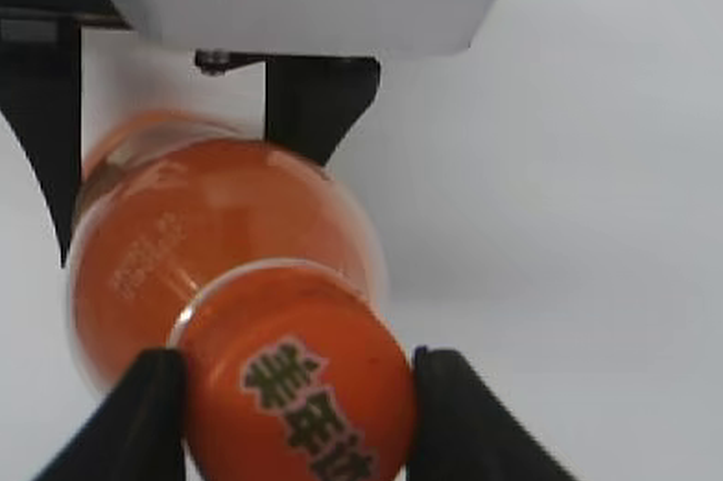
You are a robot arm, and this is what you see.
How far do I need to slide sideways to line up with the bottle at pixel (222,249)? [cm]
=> left: 1.2 cm
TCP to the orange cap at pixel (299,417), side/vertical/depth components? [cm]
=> left: 0.0 cm, then up: 0.7 cm, then back: 0.9 cm
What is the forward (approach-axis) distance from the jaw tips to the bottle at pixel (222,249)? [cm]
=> 2.9 cm
